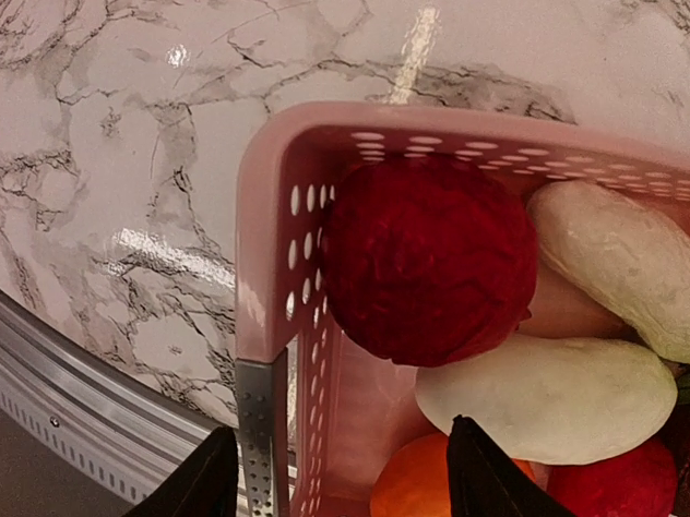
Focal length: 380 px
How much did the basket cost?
The photo doesn't show what the basket cost, so I can't tell.
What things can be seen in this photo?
A pink basket holding red, orange and pale rounded items, a marbled surface, a metal edge and dark gripper fingers.
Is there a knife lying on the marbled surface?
No, there isn't.
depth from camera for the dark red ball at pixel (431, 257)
3.6 inches.
